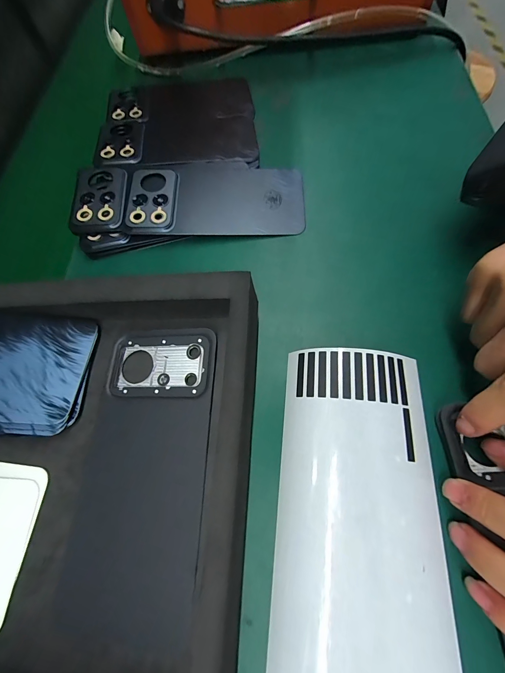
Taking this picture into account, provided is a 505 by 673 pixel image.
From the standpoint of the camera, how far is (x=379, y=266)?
227mm

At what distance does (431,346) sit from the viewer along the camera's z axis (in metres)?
0.196

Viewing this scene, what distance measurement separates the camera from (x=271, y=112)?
0.308 metres

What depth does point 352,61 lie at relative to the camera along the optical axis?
33.1 cm

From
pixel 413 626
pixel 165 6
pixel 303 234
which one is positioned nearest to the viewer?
pixel 413 626

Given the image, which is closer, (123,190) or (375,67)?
(123,190)

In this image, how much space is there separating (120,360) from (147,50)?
15.99 inches

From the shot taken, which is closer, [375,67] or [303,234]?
[303,234]

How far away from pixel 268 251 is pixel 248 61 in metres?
0.271

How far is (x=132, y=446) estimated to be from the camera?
0.169 metres

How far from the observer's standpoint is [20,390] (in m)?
0.179

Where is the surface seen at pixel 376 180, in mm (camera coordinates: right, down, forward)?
(115, -144, 263)

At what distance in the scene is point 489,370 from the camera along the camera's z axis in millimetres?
157

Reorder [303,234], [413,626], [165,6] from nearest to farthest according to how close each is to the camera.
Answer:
[413,626]
[303,234]
[165,6]

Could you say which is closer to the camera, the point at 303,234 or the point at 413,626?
the point at 413,626

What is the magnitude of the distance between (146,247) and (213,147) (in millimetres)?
129

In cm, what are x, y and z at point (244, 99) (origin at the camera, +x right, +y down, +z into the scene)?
(-0.9, -26.1, 31.4)

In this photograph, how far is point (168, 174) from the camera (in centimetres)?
26.2

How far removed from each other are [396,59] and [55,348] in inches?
17.99

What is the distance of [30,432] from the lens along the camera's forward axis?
0.170 metres

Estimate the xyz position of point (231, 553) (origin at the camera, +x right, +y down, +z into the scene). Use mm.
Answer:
(-9, 90, 118)

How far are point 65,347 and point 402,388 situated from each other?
22.4cm

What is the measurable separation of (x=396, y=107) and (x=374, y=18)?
92mm
